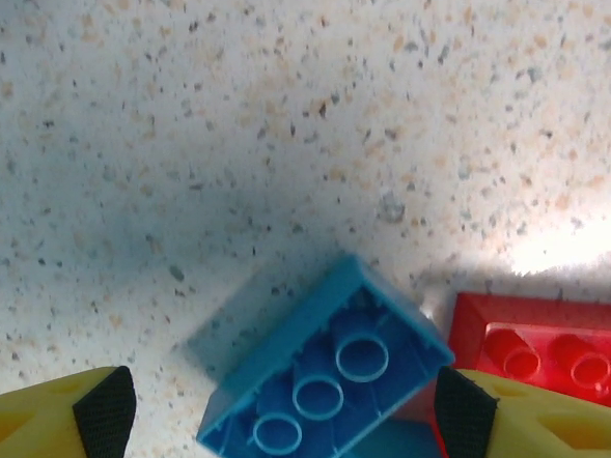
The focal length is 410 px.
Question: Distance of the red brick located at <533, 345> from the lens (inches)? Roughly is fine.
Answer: 4 in

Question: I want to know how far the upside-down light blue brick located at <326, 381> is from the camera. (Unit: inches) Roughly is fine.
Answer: 4 in

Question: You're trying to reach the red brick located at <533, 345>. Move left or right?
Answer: right

